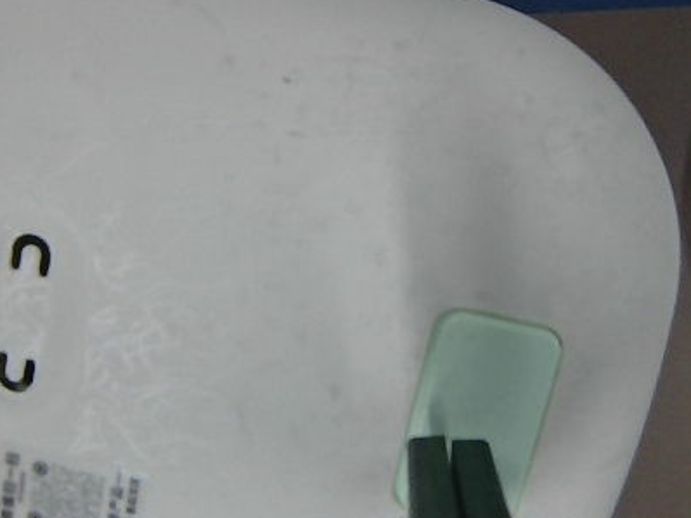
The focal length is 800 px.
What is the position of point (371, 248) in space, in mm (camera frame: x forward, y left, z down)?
(154, -5, -2)

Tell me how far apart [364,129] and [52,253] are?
0.07 metres

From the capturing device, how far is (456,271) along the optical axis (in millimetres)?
154

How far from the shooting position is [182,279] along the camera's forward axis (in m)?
0.16

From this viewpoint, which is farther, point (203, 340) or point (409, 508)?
point (203, 340)

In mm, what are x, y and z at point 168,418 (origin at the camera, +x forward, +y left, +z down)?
(168, 36, 32)

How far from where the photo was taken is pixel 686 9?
0.992 ft

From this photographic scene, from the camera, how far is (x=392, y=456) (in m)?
0.17

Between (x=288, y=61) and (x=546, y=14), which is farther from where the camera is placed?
(x=546, y=14)

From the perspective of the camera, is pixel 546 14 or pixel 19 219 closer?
pixel 19 219

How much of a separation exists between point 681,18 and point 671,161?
5.8 cm

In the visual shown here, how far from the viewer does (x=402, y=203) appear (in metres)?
0.15

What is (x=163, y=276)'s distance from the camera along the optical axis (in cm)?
16.0

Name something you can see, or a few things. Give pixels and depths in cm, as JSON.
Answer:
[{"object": "pale mint button", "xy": [482, 399], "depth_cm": 16.0}, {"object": "white rice cooker", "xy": [210, 233], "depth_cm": 15.7}]

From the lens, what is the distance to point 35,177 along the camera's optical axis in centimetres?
15.9

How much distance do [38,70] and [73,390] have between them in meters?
0.07

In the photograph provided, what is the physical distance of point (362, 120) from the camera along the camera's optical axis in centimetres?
14.9
